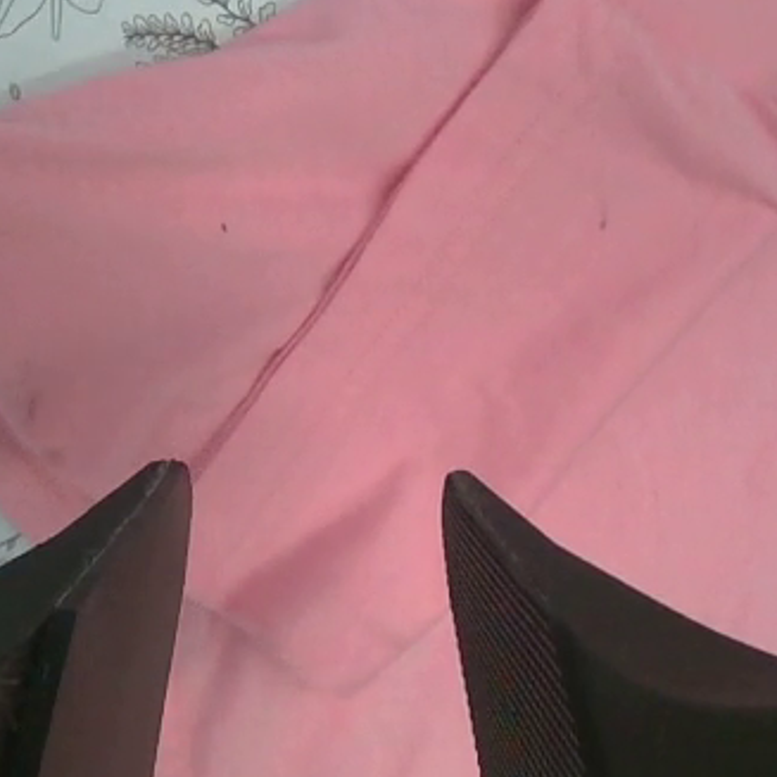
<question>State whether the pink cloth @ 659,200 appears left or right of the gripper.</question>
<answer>right</answer>
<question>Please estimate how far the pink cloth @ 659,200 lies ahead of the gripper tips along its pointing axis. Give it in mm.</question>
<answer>99</answer>
